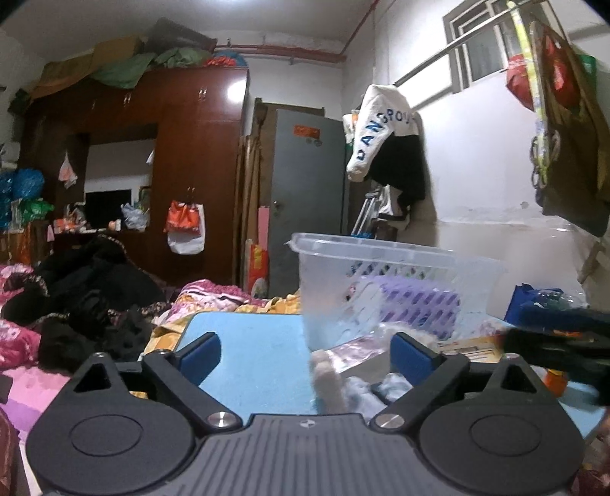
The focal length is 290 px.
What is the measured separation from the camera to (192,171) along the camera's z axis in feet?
7.299

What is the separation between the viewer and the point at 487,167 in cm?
97.6

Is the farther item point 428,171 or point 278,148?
point 278,148

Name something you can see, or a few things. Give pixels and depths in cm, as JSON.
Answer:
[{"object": "blue table", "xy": [248, 351], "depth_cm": 31.1}, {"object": "purple lattice container", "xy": [415, 301], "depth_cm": 30.7}, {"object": "flat box", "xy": [469, 345], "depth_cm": 25.7}, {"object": "white lattice basket", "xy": [400, 290], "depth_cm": 29.9}]

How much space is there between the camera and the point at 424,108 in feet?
4.519

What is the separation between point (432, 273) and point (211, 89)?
2634mm

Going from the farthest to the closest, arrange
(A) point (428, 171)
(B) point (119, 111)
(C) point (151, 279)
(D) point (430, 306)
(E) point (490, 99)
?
(B) point (119, 111) > (A) point (428, 171) > (C) point (151, 279) > (E) point (490, 99) > (D) point (430, 306)

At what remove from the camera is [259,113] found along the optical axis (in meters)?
2.705

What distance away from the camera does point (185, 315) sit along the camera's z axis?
3.214ft

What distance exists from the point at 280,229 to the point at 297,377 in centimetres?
256.3

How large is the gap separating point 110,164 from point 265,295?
2.275 meters

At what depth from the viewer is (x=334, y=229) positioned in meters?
2.919

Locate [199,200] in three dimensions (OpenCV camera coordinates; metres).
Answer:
(-0.910, -0.611, 2.287)

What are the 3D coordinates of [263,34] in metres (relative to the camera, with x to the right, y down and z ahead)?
(-0.482, -2.732, 2.404)

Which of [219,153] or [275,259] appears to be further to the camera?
[275,259]

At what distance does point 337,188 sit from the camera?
2.846 meters

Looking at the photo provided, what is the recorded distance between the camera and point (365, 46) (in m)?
2.084

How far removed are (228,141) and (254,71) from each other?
1.207m
